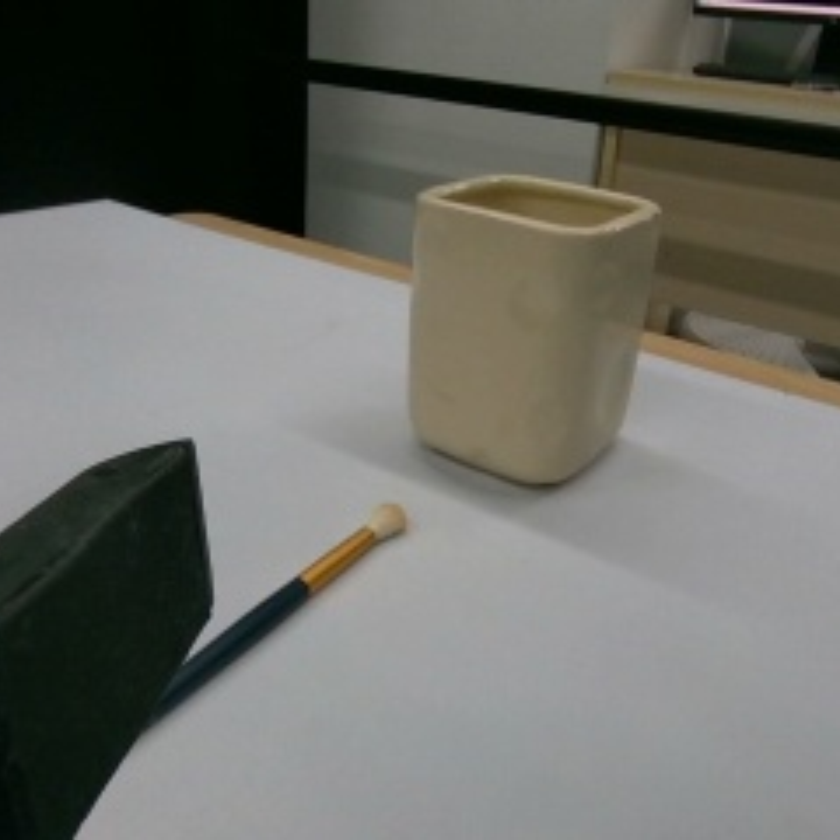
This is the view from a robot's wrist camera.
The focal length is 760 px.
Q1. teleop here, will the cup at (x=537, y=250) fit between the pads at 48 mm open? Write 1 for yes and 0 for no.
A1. 0

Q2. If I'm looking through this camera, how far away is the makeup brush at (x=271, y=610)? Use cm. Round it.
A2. Somewhere near 23 cm.

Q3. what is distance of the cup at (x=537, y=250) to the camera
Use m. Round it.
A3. The cup at (x=537, y=250) sits about 0.26 m away.

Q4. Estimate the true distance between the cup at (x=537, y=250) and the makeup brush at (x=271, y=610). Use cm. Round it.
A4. They're about 15 cm apart.

